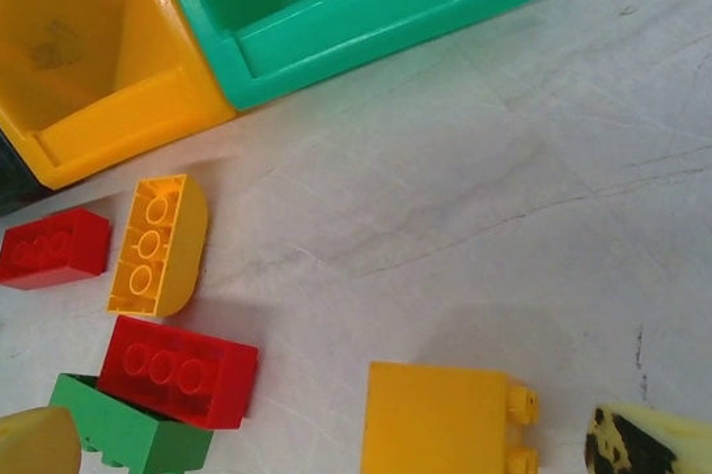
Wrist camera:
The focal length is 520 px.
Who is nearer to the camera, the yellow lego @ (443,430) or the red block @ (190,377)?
The yellow lego.
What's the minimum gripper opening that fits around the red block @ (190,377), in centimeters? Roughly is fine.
~3 cm.
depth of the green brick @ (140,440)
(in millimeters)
~184 mm.
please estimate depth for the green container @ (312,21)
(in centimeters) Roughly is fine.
~19 cm.
